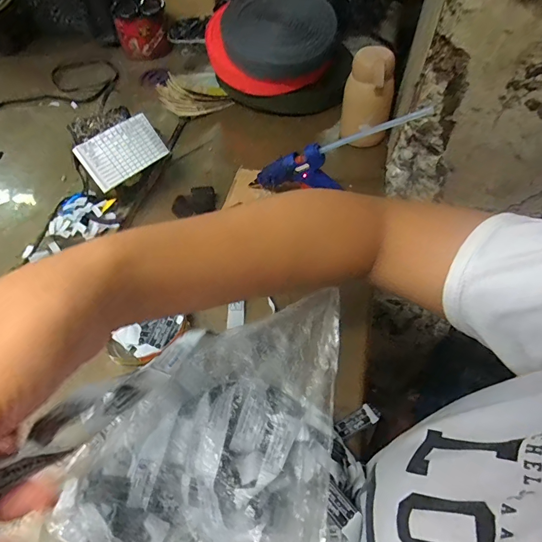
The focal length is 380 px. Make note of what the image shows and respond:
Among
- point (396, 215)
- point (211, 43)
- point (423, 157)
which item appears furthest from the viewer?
point (211, 43)

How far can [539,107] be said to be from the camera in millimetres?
388

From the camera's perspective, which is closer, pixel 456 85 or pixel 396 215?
pixel 396 215

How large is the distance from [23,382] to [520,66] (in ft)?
1.51

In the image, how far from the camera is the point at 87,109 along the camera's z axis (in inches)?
28.38

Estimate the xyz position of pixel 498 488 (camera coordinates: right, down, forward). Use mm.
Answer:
(113, 108, 189)

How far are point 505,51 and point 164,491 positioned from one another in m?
0.48

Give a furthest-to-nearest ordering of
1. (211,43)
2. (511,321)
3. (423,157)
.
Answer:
(211,43), (423,157), (511,321)

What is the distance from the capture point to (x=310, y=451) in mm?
302

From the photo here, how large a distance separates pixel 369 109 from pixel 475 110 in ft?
0.62

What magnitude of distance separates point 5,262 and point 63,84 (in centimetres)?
48.7

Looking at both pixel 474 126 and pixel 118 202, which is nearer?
pixel 474 126

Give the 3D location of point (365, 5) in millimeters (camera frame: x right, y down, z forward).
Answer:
(217, -609, 871)

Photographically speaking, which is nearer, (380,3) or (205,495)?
(205,495)

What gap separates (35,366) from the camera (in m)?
0.13

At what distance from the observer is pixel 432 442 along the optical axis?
23.5 centimetres

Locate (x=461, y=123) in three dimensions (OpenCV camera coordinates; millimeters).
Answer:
(214, -165, 425)

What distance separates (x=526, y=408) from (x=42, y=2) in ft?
3.59

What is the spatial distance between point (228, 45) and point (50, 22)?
486mm

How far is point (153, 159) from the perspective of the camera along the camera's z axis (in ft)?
1.70

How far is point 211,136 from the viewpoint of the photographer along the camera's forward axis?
72.3 cm

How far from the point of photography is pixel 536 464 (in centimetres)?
18.4

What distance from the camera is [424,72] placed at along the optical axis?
1.345ft
